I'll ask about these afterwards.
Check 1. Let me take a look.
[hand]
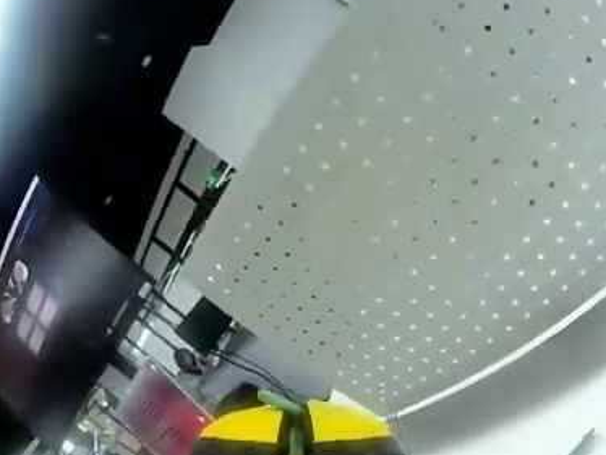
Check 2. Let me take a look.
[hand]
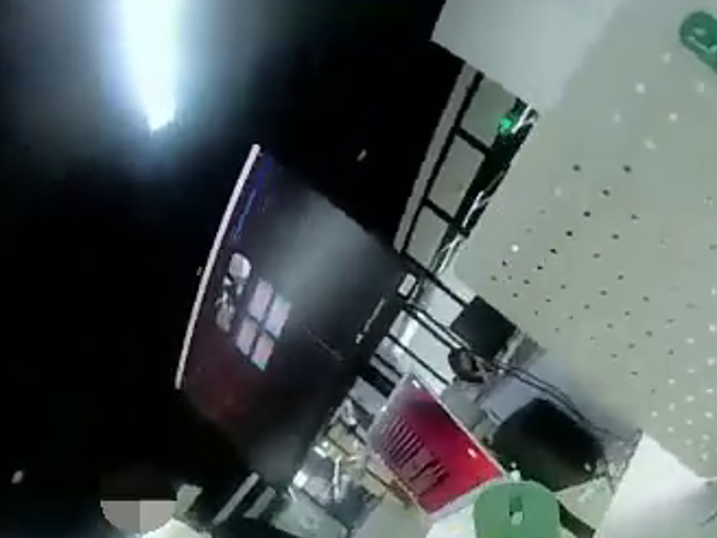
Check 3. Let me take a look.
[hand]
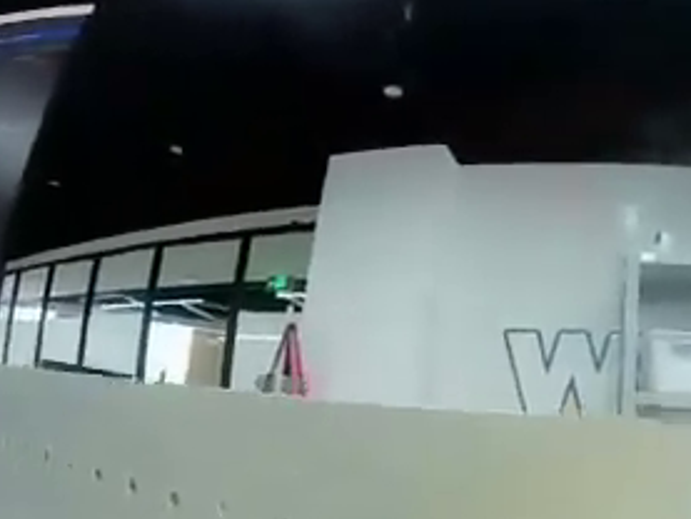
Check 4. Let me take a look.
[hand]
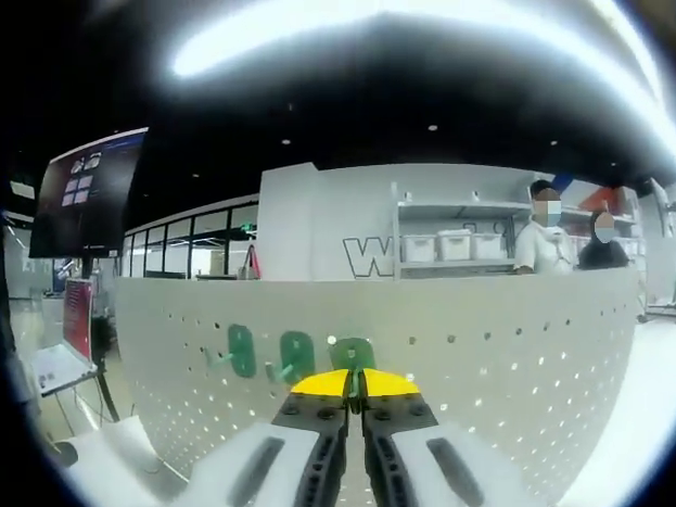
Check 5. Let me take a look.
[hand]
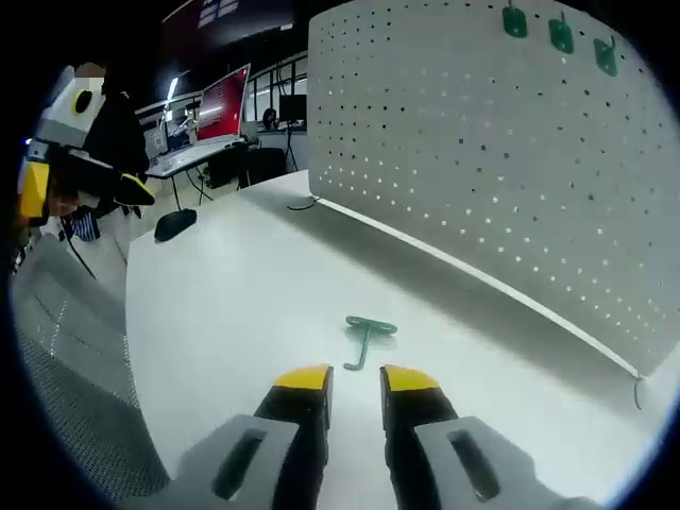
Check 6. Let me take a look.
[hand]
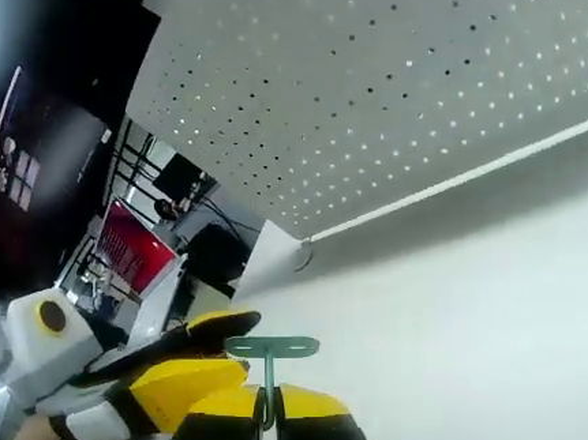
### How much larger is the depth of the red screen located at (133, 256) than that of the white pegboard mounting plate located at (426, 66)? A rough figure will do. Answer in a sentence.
The red screen located at (133, 256) sits 0.51 m further back.

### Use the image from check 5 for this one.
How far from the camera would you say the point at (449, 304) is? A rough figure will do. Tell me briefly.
Estimated at 0.22 m.

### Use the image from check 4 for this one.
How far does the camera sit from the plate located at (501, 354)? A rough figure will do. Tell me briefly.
Maybe 0.11 m.

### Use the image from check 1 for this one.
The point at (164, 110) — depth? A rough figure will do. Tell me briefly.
3.04 m.

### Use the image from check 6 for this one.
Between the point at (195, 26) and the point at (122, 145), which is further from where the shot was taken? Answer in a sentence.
It would be the point at (122, 145).

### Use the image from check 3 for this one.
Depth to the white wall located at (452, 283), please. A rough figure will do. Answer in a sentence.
It's 2.84 m away.

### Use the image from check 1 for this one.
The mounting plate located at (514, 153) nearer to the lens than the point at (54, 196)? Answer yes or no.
Yes

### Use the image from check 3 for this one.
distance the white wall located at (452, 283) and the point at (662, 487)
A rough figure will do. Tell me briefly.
Looks like 2.80 m.

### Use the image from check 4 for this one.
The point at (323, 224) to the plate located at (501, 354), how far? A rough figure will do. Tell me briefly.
2.82 m or so.

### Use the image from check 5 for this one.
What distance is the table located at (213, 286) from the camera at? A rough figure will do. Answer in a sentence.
The camera is 0.23 m from the table located at (213, 286).

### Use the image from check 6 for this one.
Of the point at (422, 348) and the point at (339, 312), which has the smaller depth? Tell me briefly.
Should be the point at (422, 348).

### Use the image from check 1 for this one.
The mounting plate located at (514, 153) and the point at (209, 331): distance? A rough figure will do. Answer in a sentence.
The distance is about 2.91 m.

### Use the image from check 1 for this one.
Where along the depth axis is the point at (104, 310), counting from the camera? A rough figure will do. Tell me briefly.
Estimated at 0.56 m.

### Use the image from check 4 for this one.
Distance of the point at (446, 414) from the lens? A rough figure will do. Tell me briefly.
About 0.12 m.

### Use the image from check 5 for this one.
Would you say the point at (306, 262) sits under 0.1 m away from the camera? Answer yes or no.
No

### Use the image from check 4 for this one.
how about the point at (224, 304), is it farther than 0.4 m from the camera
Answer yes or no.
No

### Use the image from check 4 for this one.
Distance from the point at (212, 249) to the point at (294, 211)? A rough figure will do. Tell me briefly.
2.25 m

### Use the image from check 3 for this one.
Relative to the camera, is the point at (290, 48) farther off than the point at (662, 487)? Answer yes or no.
Yes

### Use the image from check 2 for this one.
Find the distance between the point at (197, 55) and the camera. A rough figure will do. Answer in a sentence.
I'd say 2.03 m.

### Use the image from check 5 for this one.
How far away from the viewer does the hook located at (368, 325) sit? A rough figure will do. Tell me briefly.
Looks like 0.19 m.

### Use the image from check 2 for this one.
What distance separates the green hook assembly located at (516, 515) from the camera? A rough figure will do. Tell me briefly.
0.11 m.

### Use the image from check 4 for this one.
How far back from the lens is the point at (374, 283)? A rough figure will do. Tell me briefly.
Depth: 0.14 m.

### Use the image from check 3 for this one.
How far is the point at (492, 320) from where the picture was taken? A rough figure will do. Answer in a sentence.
The point at (492, 320) sits about 2.68 m away.

